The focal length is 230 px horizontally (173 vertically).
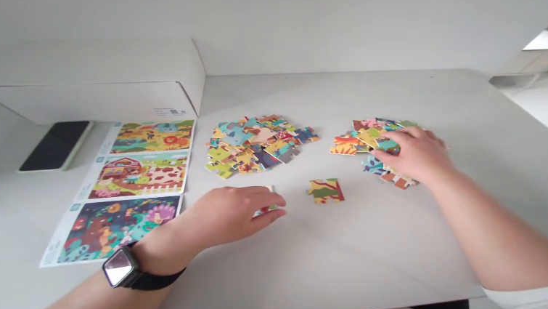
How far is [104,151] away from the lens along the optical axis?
49.9 cm

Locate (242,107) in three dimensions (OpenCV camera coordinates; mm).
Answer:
(-74, -154, 573)

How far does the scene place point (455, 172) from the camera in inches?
13.35

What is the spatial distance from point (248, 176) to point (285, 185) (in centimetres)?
7.3

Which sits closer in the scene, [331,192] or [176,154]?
[331,192]

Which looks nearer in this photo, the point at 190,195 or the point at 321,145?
the point at 190,195

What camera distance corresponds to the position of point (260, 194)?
1.005 ft

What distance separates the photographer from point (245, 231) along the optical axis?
29.6 centimetres

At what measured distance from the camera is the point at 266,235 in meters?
0.348

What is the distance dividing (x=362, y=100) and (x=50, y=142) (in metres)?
0.728

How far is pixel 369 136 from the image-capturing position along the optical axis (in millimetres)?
472

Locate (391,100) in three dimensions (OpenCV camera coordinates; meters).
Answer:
(0.315, -0.189, 0.585)

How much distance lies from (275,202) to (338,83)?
0.518 meters

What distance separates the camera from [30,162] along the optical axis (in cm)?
49.5

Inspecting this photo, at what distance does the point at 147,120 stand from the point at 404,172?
1.841 feet

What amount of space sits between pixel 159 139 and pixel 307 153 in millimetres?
319

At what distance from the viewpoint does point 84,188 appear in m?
0.442

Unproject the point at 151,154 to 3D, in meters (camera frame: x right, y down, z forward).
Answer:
(-0.246, -0.001, 0.486)

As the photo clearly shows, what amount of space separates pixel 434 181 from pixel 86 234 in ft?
1.833

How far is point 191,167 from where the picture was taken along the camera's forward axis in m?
0.457
